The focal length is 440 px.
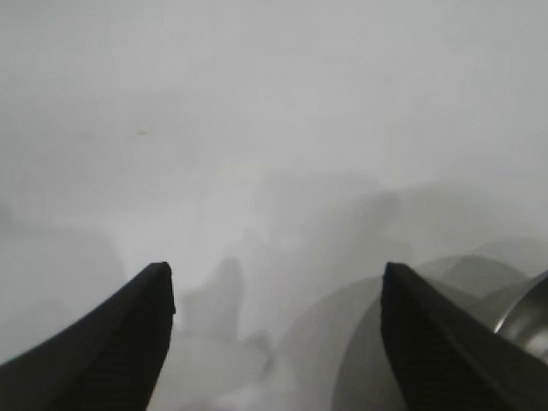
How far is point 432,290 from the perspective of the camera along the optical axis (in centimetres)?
10.5

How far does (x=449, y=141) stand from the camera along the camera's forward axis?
345mm

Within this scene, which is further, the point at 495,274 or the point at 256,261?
the point at 495,274

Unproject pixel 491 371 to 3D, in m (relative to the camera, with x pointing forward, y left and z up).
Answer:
(0.073, -0.035, -0.029)

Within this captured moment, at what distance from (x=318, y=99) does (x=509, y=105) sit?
0.596 ft

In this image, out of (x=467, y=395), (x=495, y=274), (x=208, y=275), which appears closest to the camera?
(x=467, y=395)

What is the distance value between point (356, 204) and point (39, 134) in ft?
0.64

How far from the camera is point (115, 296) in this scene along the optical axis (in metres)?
0.10

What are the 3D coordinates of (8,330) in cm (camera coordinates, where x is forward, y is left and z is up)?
(21.3, 13.0, -6.5)

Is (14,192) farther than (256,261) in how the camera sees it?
No

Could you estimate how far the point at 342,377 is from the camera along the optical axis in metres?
0.27

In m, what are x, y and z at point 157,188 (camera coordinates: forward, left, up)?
(0.255, 0.070, 0.003)

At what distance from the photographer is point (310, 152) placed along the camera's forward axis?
298 millimetres

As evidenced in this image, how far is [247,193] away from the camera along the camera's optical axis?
0.900ft

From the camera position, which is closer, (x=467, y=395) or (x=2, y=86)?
(x=467, y=395)

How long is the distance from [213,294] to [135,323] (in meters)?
0.16

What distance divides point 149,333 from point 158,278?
0.01 meters

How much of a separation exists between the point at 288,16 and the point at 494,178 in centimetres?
20.3

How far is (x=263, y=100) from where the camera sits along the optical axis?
0.968 ft

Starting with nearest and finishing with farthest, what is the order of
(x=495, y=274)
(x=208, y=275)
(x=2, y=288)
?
1. (x=2, y=288)
2. (x=208, y=275)
3. (x=495, y=274)

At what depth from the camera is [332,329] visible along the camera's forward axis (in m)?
0.27

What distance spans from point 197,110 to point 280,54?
0.251 ft

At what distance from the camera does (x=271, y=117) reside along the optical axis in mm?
294
